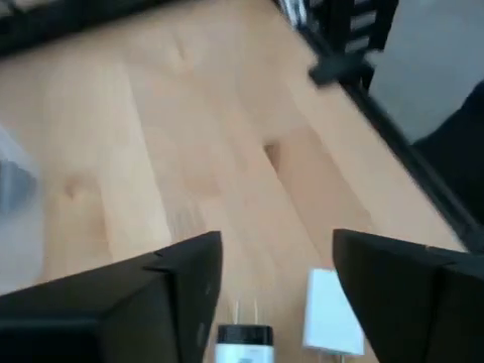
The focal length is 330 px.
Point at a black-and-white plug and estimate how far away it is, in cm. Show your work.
Position in the image: (245, 339)
Endpoints: (218, 331), (272, 331)
Size in the image = 272 - 218 = 54 px
True size ≈ 2.9 cm
Distance from the camera = focal length · true size / size in the image = 330 · 2.9 / 54 = 17.7 cm
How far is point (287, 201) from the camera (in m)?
0.24
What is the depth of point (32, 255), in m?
0.24
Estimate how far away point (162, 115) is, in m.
0.30
